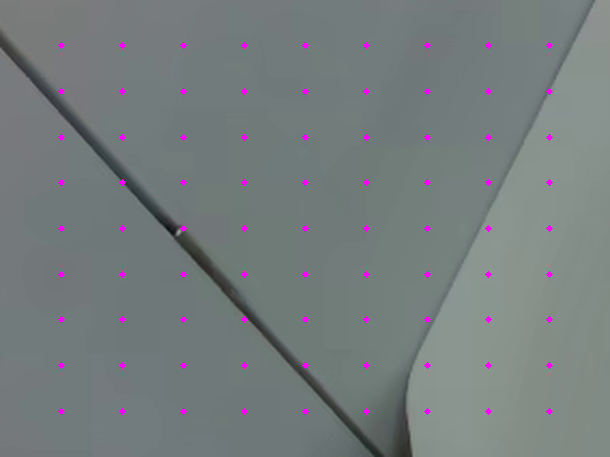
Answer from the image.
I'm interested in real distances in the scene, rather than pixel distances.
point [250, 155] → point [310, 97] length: 3.3 cm
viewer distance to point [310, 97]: 44.2 cm
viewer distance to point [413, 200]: 50.4 cm
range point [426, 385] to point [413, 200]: 7.4 cm
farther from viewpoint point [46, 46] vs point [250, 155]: point [250, 155]
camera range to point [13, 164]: 35.0 cm
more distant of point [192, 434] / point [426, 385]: point [426, 385]
